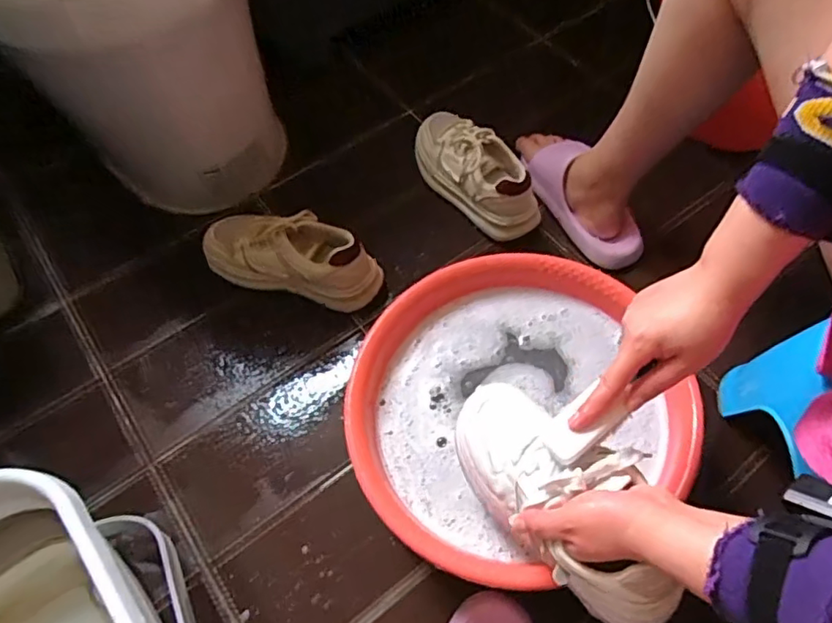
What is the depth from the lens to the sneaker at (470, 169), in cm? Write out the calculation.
Edge pixels: (420, 124), (538, 226)
Physical size parallel to the image plane ≈ 22.5 cm
Apparent size = sqrt((538 - 420)^2 + (226 - 124)^2) = 156 px
Focal length ≈ 580 px
Depth = focal length * physical size / apparent size = 580 * 22.5 / 156 = 83.7 cm
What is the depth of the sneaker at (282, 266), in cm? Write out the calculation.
Edge pixels: (205, 231), (384, 277)
Physical size parallel to the image plane ≈ 24.6 cm
Apparent size = sqrt((384 - 205)^2 + (277 - 231)^2) = 185 px
Depth = focal length * physical size / apparent size = 580 * 24.6 / 185 = 77.1 cm
